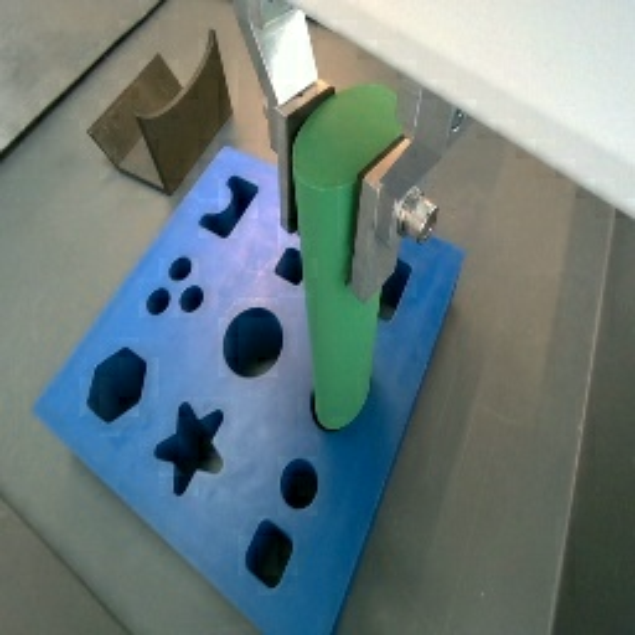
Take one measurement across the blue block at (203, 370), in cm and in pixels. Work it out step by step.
Actual span ≈ 23.1 cm
Edge pixels: (95, 322), (395, 455)
Span in the image = √((395 − 95)² + (455 − 322)²) = 328 px
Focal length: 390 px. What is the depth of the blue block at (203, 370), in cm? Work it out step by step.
Depth = focal length × actual span / span in the image = 390 × 23.1 / 328 = 27.5 cm
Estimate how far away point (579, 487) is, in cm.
26.0
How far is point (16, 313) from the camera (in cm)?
37.2
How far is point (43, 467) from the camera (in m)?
0.304
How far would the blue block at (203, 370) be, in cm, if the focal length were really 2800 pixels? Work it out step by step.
Depth = focal length × actual span / span in the image = 2800 × 23.1 / 328 = 197.2 cm
